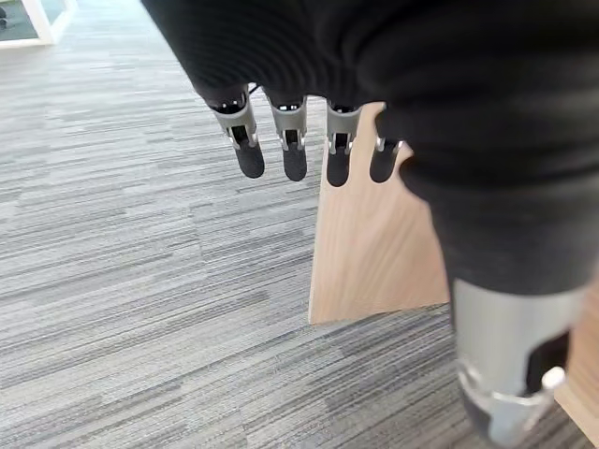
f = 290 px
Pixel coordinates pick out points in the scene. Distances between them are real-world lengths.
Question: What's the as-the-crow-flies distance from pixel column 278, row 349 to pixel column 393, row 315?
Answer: About 0.229 meters apart.

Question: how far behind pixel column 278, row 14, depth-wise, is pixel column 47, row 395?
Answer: Around 0.366 meters deeper.

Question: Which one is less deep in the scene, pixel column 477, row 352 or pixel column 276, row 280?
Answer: That would be pixel column 477, row 352.

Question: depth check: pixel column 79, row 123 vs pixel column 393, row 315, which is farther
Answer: That's pixel column 79, row 123.

